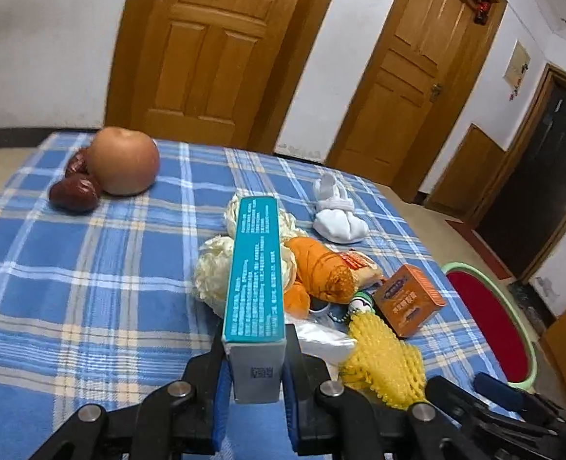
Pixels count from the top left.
What distance separates the point at (12, 205) from the camera (cm)? Answer: roughly 19.7 cm
What distance separates the point at (208, 3) from the camera (cm)? Answer: roughly 124.6 cm
Of the two, the point at (180, 405) and the point at (404, 239), which is closest to the camera? Answer: the point at (180, 405)
How far does the point at (29, 302) lie from the point of view of this shot (cm)? Answer: roughly 14.2 cm
how far is it the point at (29, 302) to the point at (456, 61)
[cm] Answer: roughly 264.7 cm
dist the point at (12, 205) to the point at (404, 239) (cm)? Answer: roughly 47.5 cm
